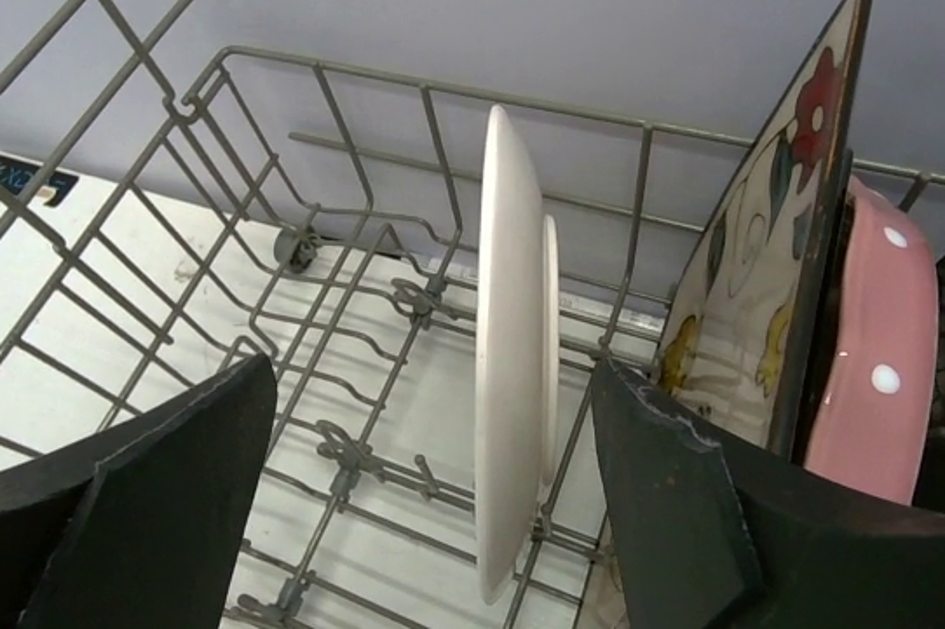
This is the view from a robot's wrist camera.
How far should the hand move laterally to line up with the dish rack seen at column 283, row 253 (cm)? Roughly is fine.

11 left

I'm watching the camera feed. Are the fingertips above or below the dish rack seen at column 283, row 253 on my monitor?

below

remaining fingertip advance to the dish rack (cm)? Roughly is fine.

23

